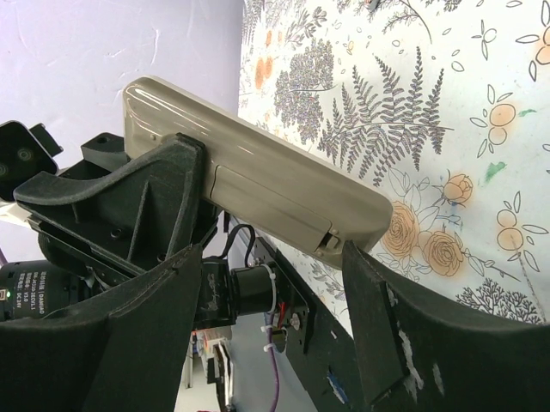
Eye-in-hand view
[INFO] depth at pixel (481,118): 17.4cm.
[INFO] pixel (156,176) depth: 15.4cm.
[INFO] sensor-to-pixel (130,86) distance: 14.6cm.
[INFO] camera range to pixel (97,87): 57.0cm.
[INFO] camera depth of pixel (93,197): 17.6cm.
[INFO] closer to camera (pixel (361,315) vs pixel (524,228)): Pixel (361,315).
